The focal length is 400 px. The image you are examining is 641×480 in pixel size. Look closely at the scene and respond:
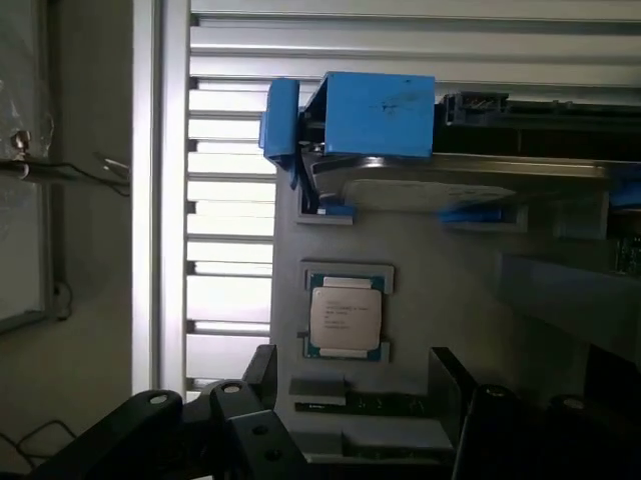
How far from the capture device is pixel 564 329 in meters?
0.179

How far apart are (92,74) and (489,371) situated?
118.0 cm

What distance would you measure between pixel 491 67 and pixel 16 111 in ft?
3.585

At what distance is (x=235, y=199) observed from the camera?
0.258 meters

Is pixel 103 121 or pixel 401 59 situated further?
pixel 103 121

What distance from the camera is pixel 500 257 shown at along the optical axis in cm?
24.7

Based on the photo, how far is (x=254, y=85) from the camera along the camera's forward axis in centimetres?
25.4

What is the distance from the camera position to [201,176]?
10.21 inches

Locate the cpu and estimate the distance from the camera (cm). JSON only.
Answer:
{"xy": [346, 314], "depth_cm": 23.9}

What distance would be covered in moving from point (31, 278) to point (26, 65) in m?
0.526

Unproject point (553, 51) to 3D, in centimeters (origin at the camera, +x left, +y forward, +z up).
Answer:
(-14.8, 24.6, 12.2)

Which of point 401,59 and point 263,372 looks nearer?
point 263,372

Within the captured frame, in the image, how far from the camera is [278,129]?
3.54 inches

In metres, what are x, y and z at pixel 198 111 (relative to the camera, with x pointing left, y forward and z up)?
(0.079, 0.256, 0.087)

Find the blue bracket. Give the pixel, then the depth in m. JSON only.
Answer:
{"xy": [380, 116], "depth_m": 0.094}

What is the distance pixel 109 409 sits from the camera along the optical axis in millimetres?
1121

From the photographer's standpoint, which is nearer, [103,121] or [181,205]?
[181,205]

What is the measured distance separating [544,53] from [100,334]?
1.209m

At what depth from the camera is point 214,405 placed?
9.6cm
